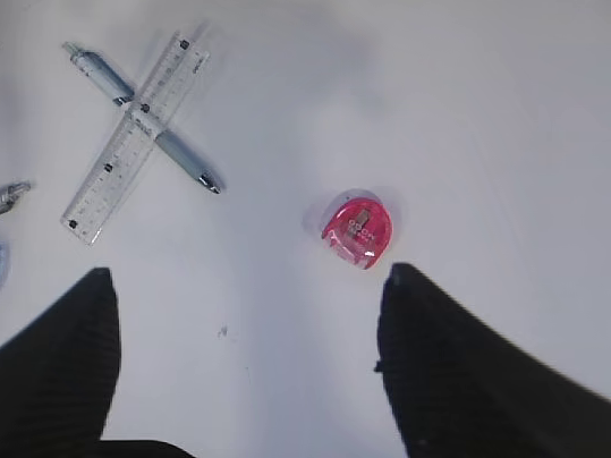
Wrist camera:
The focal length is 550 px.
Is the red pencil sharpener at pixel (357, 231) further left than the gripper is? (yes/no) No.
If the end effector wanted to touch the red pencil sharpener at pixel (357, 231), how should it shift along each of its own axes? Right: 7.3 cm / down: 10.6 cm / forward: 19.3 cm.
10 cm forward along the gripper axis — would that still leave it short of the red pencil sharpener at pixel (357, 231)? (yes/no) Yes.
